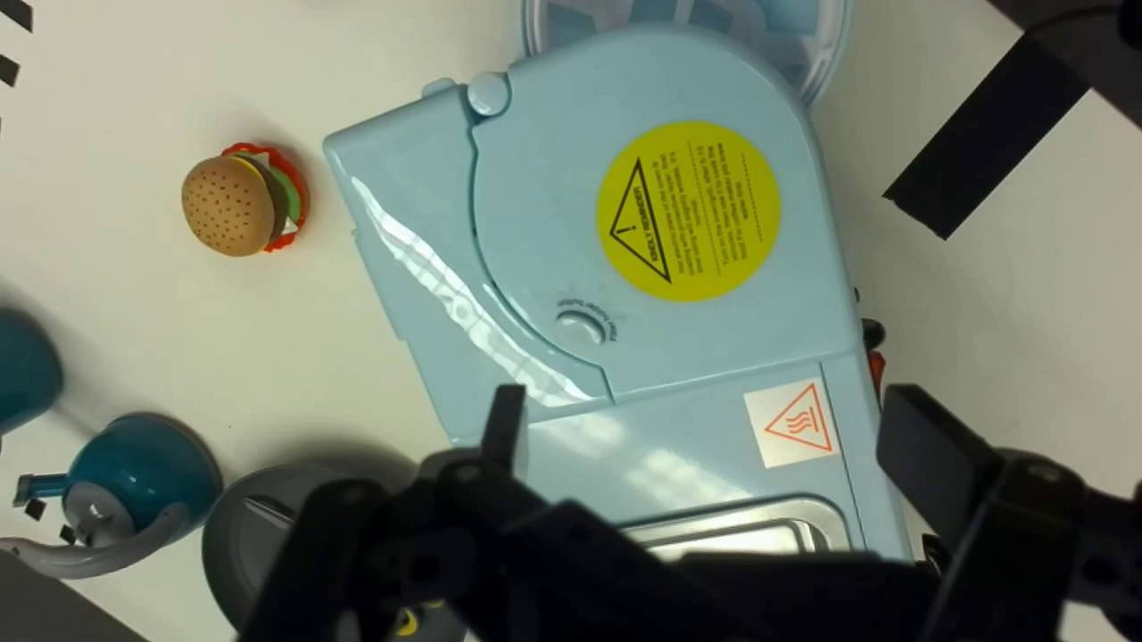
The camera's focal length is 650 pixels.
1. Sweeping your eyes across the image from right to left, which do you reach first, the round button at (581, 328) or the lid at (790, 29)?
The lid.
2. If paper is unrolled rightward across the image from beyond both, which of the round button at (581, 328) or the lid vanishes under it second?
The lid.
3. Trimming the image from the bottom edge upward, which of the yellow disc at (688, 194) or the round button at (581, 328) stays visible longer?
The yellow disc.
